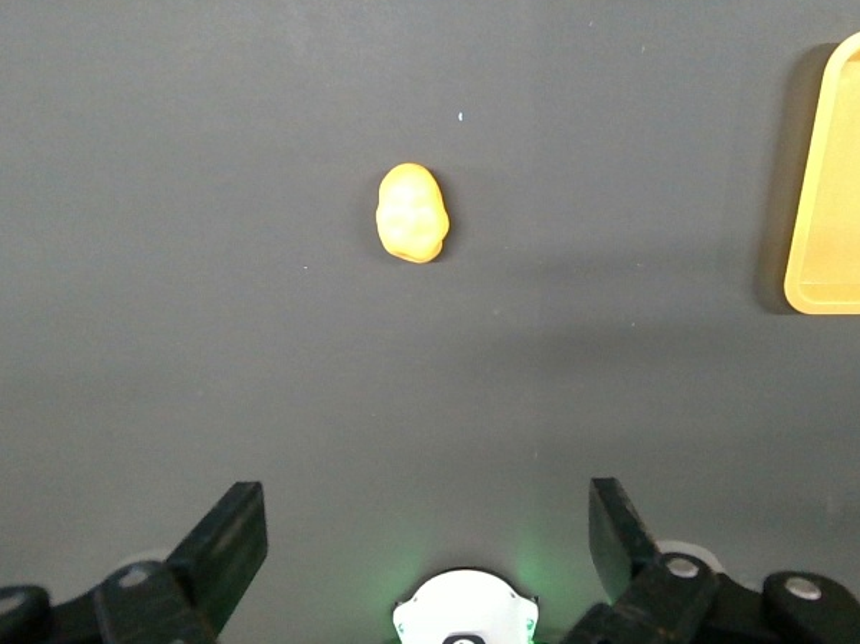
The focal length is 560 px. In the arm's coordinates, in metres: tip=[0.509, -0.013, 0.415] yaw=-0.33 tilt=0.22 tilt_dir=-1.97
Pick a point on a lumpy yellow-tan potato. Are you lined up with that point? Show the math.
Lumpy yellow-tan potato: at (412, 221)
Where the gripper would land: (459, 242)
Offset right in the image ~ -0.041 m
Offset up in the image ~ 0.030 m
Image right, in the arm's axes = (cos(yaw), sin(yaw)) = (cos(-0.33), sin(-0.33)) = (0.946, -0.324)
Image up, in the arm's axes = (-sin(yaw), cos(yaw)) = (0.324, 0.946)
Move = offset right * image right + offset up * image up = -0.041 * (0.946, -0.324) + 0.030 * (0.324, 0.946) = (-0.029, 0.042) m
New position = tip + move = (0.509, -0.013) + (-0.029, 0.042) = (0.480, 0.029) m
Length of the move = sqrt((-0.029)**2 + 0.042**2) = 0.051 m
Lined up (within 0.02 m)? 0.051 >= 0.02, so no
